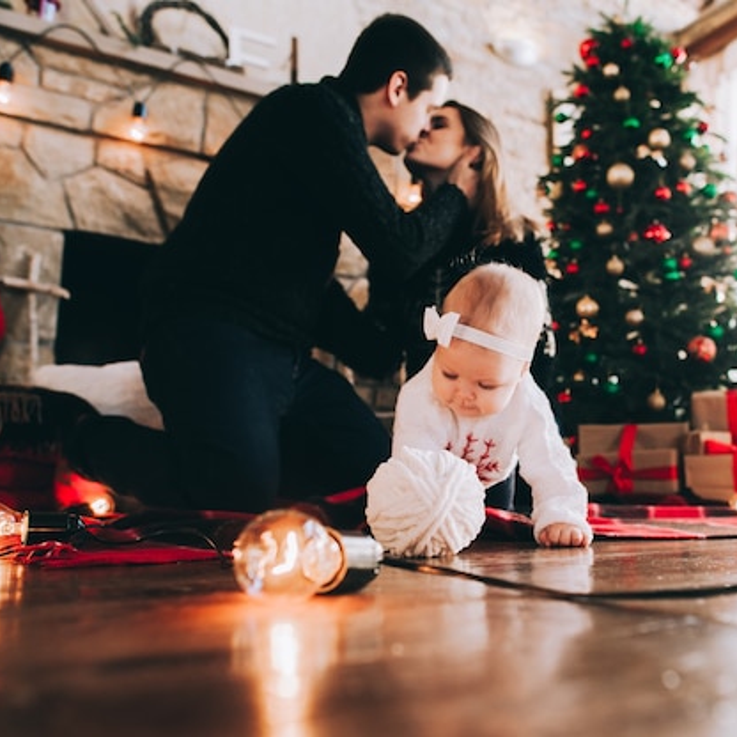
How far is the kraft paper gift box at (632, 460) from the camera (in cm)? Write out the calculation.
Opposite edges: (577, 460), (681, 460)
True span: about 35.5 cm
Span in the image = 681 - 577 = 104 px
Focal length: about 730 px
Depth = focal length * true span / span in the image = 730 * 35.5 / 104 = 249.2 cm
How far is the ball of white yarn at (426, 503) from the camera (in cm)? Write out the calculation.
Opposite edges: (366, 507), (485, 507)
True span: about 14.4 cm
Span in the image = 485 - 366 = 119 px
Depth = focal length * true span / span in the image = 730 * 14.4 / 119 = 88.3 cm
